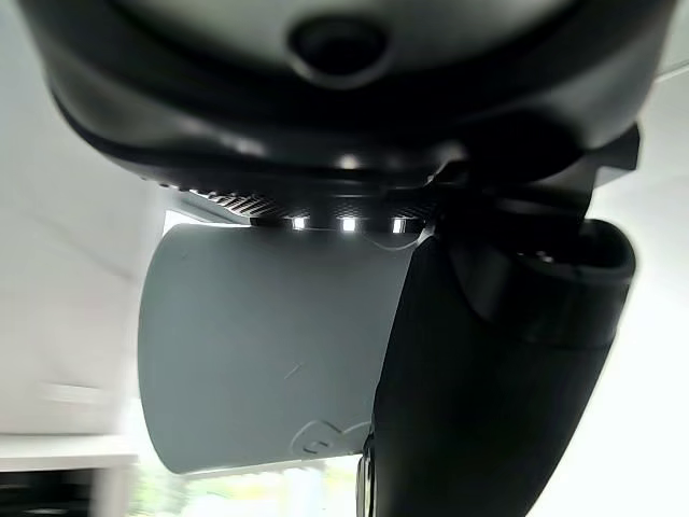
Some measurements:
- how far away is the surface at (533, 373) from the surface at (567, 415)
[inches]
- ~0.5 in
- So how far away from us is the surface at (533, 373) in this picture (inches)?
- ~2.6 in
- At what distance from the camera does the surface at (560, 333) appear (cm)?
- ~6.2 cm
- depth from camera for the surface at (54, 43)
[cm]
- ~4.1 cm
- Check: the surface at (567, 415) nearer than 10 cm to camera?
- yep
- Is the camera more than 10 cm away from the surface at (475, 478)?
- nope
